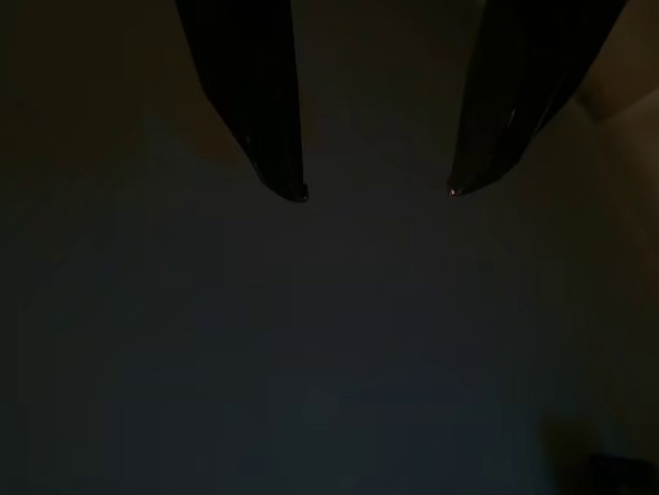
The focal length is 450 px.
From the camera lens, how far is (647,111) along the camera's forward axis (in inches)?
32.89

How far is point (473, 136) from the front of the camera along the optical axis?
96 mm

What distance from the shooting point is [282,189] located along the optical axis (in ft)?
0.331

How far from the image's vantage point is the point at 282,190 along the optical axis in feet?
0.333

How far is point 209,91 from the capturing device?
7.9 centimetres

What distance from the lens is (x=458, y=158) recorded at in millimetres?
108

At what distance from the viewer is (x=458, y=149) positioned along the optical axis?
4.23 inches
